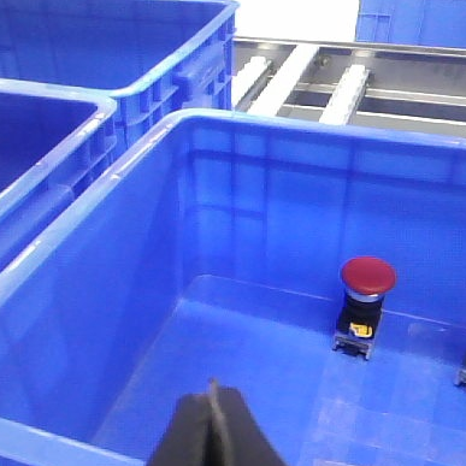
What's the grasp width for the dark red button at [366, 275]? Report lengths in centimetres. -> About 3.6 centimetres, judging by the image.
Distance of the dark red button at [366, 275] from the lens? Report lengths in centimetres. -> That's 41.4 centimetres.
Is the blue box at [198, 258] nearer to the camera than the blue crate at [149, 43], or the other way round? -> The nearer one is the blue box.
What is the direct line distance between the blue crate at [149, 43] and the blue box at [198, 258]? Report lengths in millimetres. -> Approximately 363 millimetres.
